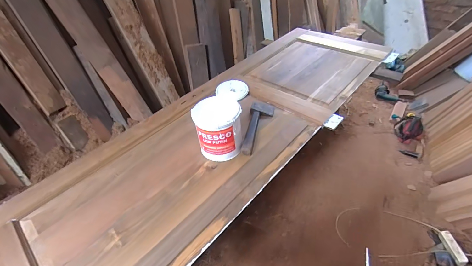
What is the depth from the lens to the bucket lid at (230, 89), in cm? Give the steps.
Edges: (218, 85), (248, 93)
Physical span parallel to the image plane ~ 17.0 cm
Apparent span = sqrt((248 - 218)**2 + (93 - 85)**2) = 31 px
Focal length ~ 240 px
Depth = focal length * physical span / apparent span = 240 * 17.0 / 31 = 131.6 cm
